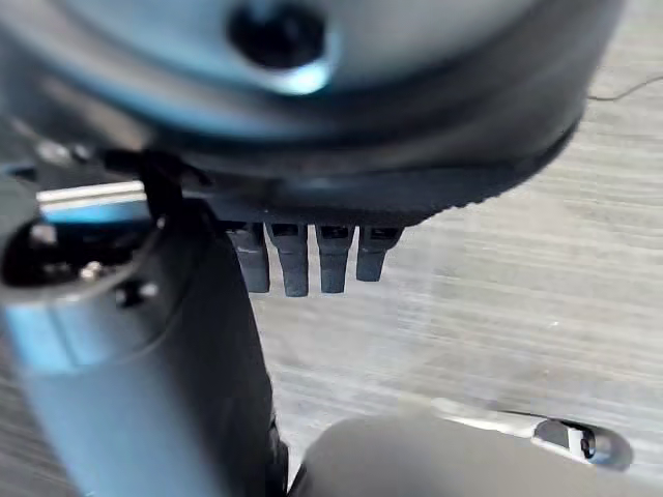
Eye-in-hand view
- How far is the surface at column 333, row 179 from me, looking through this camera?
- 0.057 m
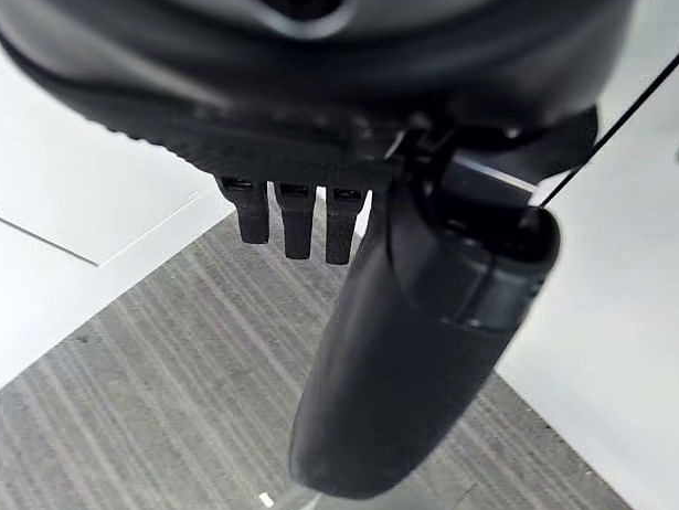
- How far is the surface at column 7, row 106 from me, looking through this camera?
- 0.368 m
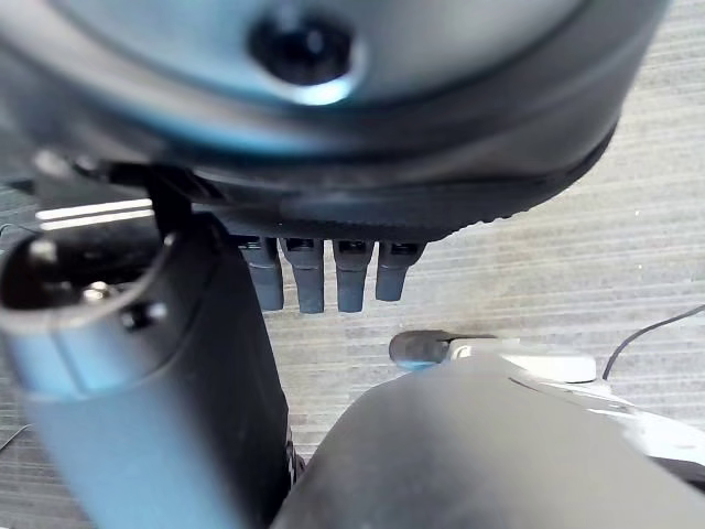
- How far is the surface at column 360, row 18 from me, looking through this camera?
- 0.039 m
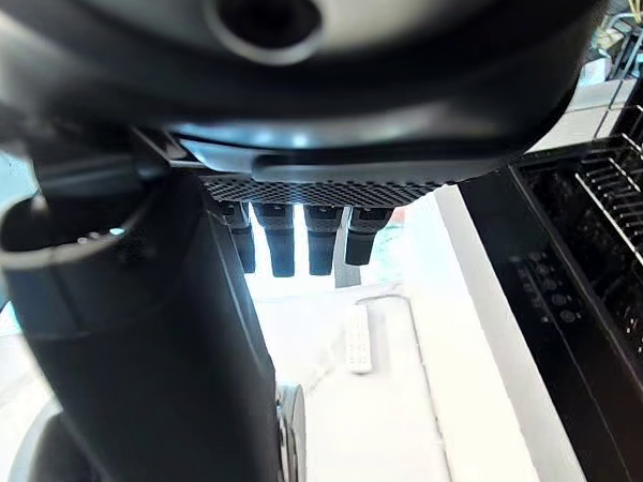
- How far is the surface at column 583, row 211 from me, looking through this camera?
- 0.508 m
